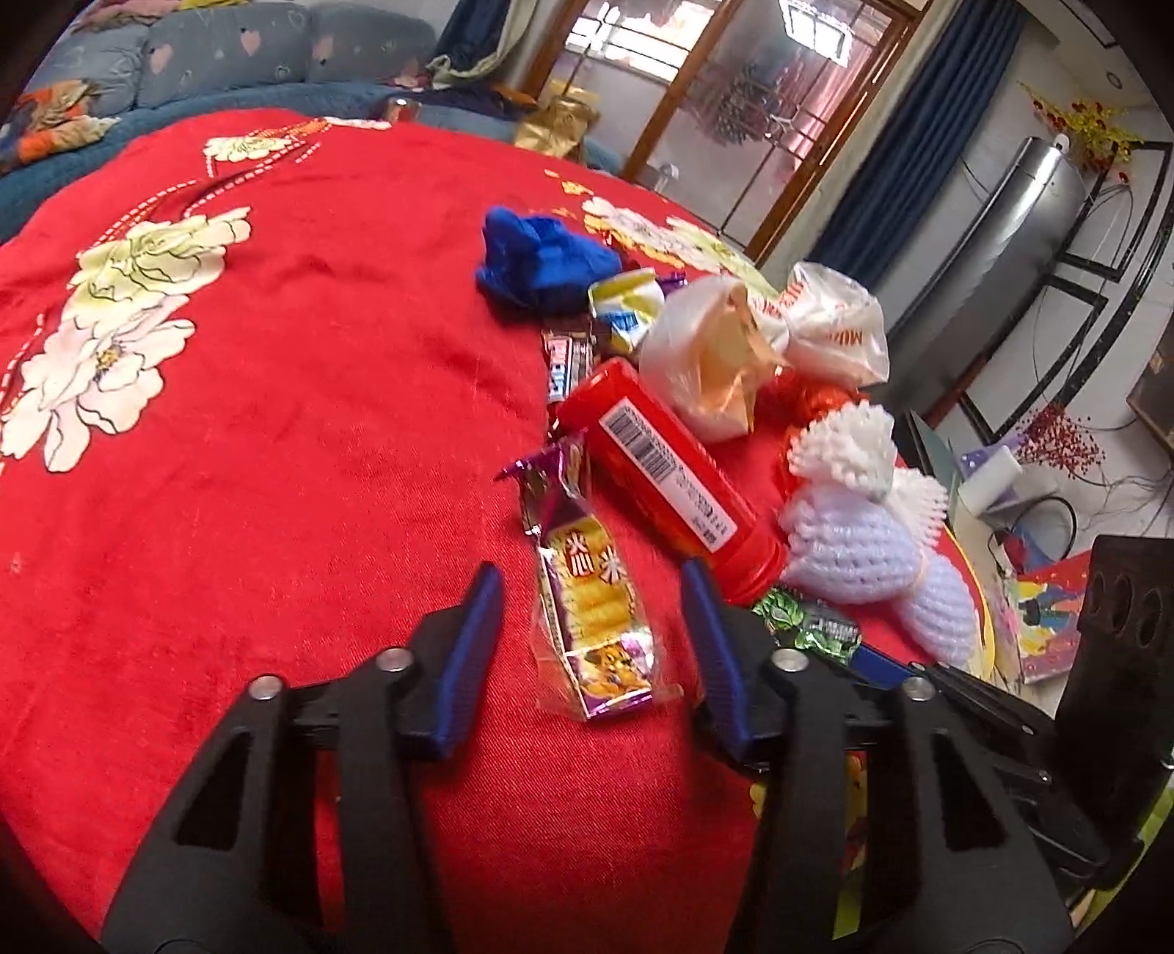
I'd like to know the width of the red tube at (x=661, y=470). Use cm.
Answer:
2.9 cm
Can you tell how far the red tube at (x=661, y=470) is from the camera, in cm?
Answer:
14.2 cm
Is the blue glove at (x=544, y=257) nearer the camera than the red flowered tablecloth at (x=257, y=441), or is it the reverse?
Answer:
the red flowered tablecloth
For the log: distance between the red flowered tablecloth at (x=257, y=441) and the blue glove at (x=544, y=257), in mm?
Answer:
150 mm
